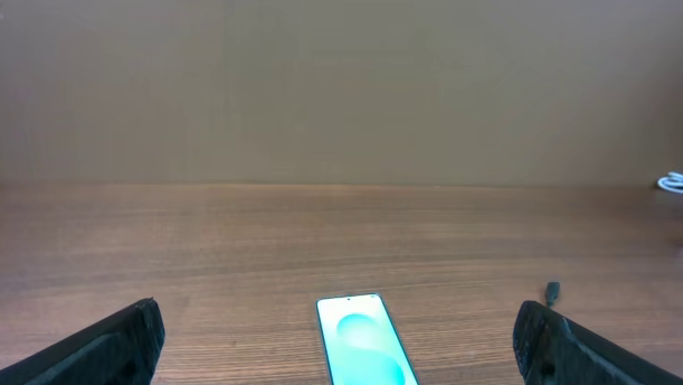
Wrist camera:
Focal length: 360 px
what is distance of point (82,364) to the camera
6.7 cm.
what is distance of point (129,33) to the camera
49.7 cm.
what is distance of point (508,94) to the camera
61.9 cm.
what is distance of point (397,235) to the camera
50.8 cm.
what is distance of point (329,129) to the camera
60.0 cm.
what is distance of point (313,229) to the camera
50.5 cm.
